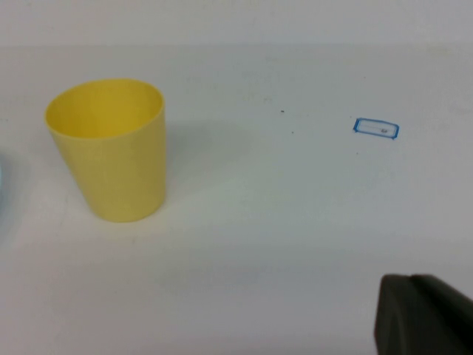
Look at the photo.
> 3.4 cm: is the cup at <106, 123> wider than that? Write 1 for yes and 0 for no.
1
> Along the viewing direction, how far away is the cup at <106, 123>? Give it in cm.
Approximately 33.8 cm
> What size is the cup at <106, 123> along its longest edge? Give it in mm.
Approximately 102 mm
